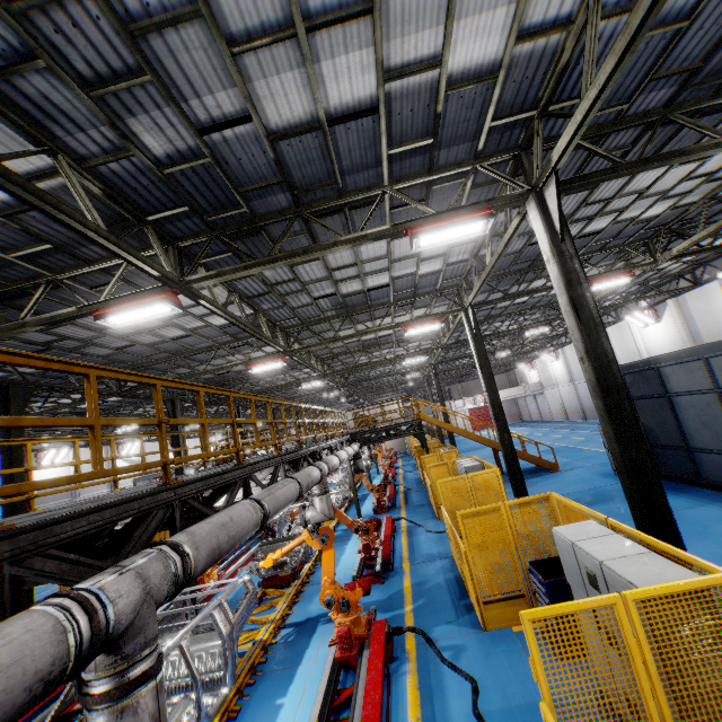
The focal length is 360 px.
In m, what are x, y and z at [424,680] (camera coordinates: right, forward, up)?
(1.08, 6.13, -5.43)

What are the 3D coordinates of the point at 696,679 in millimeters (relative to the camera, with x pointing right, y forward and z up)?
(3196, 3438, -3035)

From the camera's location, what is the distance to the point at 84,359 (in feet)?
45.0

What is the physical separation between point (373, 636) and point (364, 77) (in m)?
9.29

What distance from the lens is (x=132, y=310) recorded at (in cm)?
734

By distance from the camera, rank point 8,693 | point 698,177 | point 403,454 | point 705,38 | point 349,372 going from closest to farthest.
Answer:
point 8,693, point 705,38, point 698,177, point 349,372, point 403,454

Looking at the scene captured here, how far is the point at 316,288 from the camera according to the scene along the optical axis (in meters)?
12.1

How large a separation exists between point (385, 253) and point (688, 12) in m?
7.05

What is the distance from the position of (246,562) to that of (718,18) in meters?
19.3

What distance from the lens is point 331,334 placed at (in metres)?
18.0

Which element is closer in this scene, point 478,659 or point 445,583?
point 478,659

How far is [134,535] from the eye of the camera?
3.58 meters

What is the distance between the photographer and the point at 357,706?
5375mm

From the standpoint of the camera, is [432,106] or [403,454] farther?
[403,454]

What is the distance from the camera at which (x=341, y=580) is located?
36.5ft

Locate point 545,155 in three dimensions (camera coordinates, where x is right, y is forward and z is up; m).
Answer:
(4.02, 7.87, 4.49)

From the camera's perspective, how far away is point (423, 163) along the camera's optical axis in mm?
7250

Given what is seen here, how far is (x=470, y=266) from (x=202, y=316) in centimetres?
945

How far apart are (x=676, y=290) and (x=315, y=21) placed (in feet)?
83.7

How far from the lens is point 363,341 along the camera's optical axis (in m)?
20.7

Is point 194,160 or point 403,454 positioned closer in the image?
point 194,160

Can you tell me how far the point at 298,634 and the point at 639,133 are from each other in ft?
45.0

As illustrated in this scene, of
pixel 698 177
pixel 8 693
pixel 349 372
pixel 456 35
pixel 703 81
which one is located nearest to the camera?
pixel 8 693
